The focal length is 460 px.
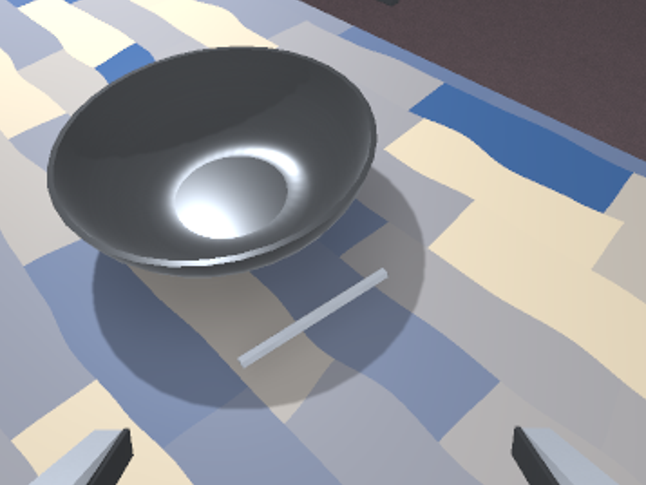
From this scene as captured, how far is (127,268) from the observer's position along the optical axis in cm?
24.4

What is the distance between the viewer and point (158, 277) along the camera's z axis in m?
0.239

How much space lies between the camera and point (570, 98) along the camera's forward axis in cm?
166.2

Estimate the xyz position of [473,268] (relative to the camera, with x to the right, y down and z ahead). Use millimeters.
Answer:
(76, 14, 235)

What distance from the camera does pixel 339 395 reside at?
197 millimetres

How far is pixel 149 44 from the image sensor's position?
0.382 meters

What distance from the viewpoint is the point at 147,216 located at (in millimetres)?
257

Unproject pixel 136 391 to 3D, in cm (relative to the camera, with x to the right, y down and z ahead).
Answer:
(-8.3, 6.6, 20.1)

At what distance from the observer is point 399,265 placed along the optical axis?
9.39 inches

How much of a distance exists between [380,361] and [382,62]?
0.237 meters

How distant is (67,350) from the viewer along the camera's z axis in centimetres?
21.5

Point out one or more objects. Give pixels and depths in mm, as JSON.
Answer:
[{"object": "bowl", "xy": [212, 160], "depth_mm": 288}]

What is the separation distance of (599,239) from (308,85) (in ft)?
0.596
